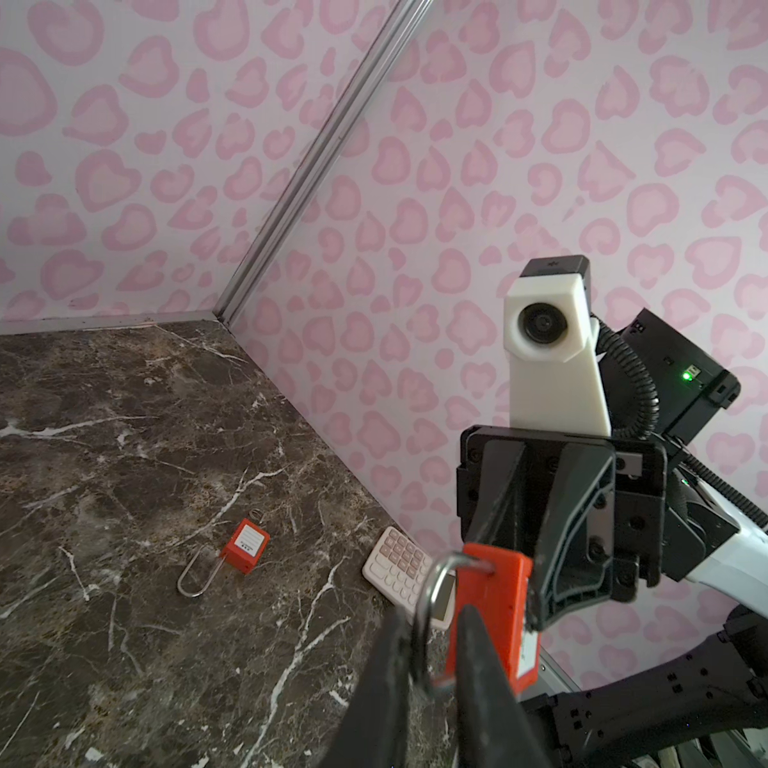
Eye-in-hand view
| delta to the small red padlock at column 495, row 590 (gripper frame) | right: 2.2cm, then down: 2.6cm, then forward: 3.1cm |
